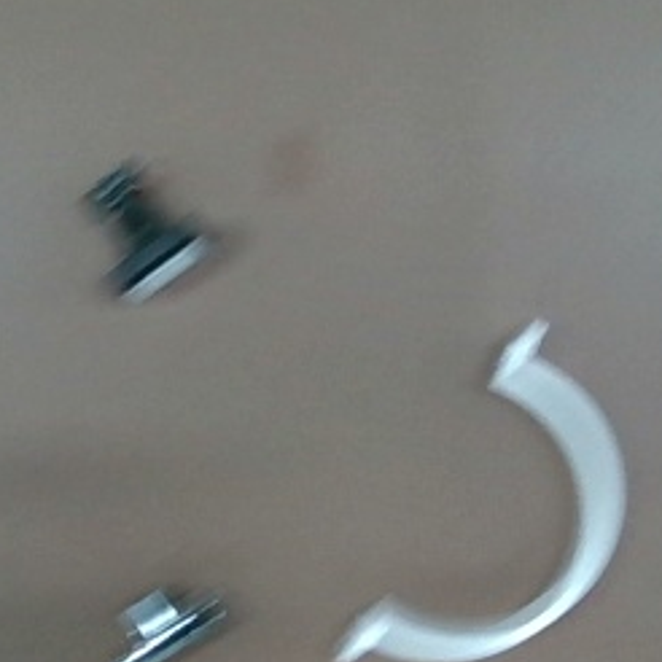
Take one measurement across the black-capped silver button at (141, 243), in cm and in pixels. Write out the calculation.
Real span ≈ 6.7 cm
Endpoints: (88, 191), (176, 278)
Span in pixels = √((176 - 88)² + (278 - 191)²) = 124 px
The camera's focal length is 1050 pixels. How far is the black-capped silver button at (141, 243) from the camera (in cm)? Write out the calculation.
Depth = focal length · real span / span in pixels = 1050 · 6.7 / 124 = 56.7 cm
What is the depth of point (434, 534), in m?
0.562
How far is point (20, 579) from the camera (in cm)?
59.0
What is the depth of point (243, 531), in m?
0.572
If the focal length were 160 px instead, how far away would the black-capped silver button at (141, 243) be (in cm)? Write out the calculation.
Depth = focal length · real span / span in pixels = 160 · 6.7 / 124 = 8.6 cm
